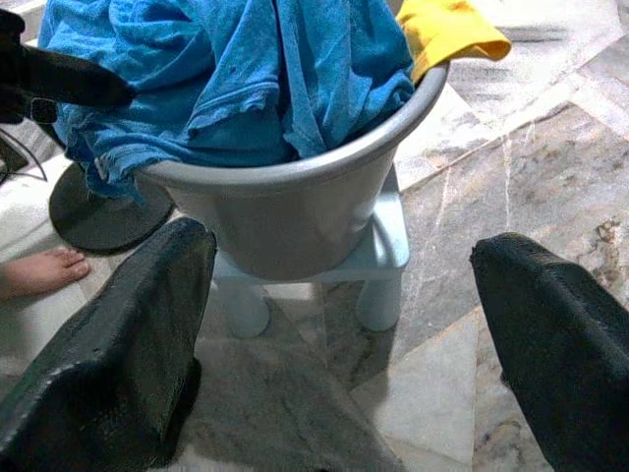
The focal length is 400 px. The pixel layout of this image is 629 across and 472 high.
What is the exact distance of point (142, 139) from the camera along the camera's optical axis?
27.8cm

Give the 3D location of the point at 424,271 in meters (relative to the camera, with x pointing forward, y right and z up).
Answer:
(0.853, 0.236, -0.085)

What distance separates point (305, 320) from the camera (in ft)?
2.69

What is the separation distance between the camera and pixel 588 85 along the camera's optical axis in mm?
1075

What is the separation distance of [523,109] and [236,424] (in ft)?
3.37

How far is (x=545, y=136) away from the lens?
3.291 feet

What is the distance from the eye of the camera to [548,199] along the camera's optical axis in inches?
36.35

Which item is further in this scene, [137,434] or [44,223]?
[44,223]

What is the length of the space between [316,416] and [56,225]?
0.73 metres

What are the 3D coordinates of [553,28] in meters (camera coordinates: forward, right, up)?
(1.178, 0.717, 0.614)

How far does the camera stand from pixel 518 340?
0.08 metres

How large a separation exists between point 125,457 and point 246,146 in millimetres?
250

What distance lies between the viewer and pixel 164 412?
7.3 cm

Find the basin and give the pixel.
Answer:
(295, 206)

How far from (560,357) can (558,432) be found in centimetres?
1.4

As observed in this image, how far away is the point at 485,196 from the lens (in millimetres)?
930

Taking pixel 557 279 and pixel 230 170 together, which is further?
pixel 230 170

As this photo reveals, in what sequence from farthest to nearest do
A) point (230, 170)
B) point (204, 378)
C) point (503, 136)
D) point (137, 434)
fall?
point (503, 136)
point (204, 378)
point (230, 170)
point (137, 434)
